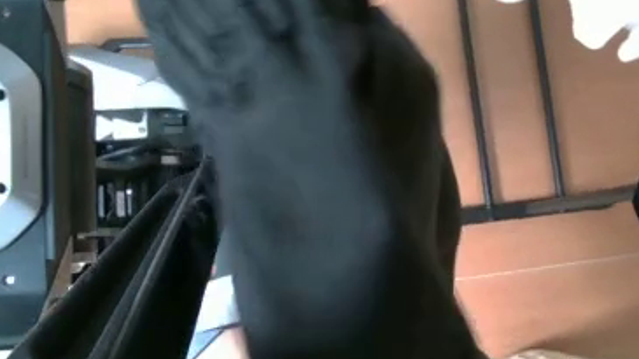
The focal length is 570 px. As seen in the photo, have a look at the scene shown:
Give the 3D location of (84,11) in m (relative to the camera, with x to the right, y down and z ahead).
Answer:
(-0.489, -0.353, 1.286)

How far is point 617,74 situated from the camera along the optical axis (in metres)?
1.25

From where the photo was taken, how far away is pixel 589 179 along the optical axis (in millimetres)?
1235

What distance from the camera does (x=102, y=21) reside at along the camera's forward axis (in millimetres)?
1280

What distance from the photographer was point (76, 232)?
18.13 inches

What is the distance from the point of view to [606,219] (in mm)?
1232

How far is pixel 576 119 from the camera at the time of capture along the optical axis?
124.6 cm

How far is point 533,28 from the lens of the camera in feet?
4.16

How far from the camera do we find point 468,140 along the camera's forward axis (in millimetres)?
1258

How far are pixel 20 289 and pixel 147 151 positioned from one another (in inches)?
26.36

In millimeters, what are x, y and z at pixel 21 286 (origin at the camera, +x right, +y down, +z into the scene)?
(-196, 72, 398)

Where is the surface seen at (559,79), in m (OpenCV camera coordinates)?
(0.550, -0.229, 1.256)

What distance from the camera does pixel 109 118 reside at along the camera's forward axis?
1.05m
